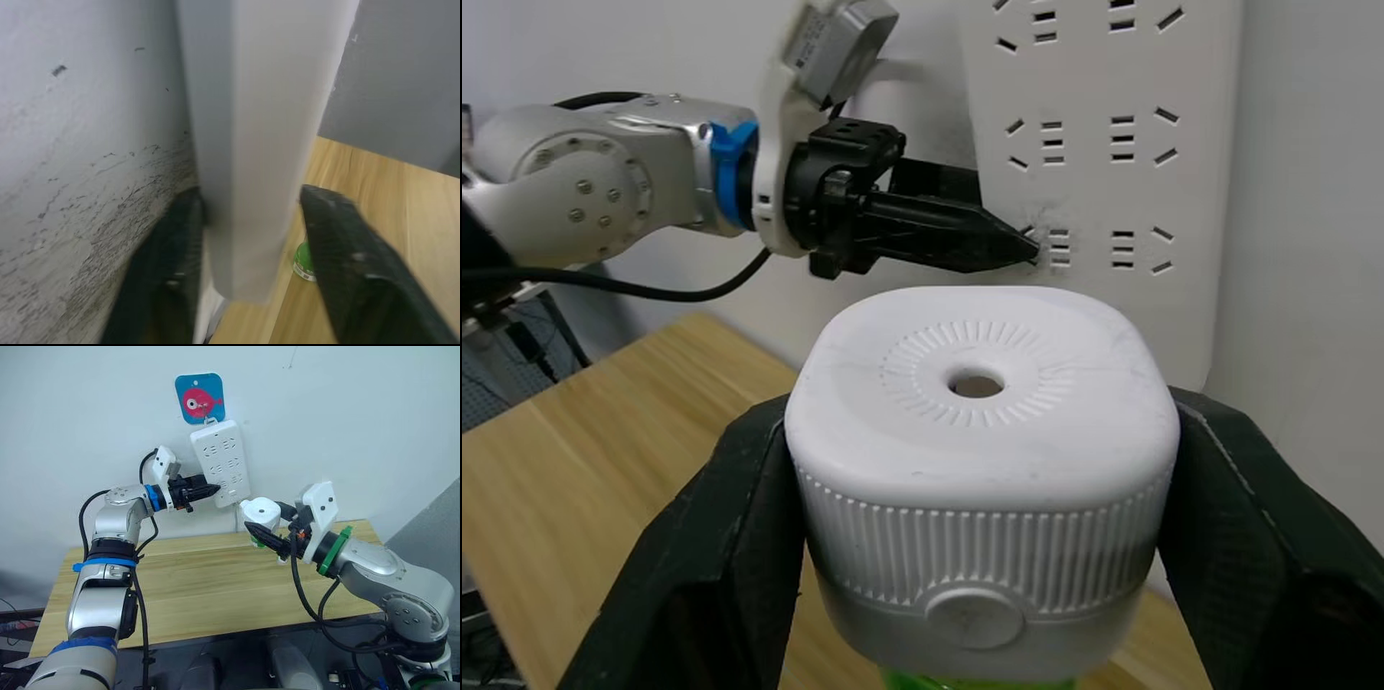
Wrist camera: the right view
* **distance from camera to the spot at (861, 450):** 70 mm
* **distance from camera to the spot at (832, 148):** 229 mm
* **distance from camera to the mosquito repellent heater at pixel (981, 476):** 65 mm
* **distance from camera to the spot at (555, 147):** 217 mm
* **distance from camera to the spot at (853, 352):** 91 mm
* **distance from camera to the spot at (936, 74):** 270 mm
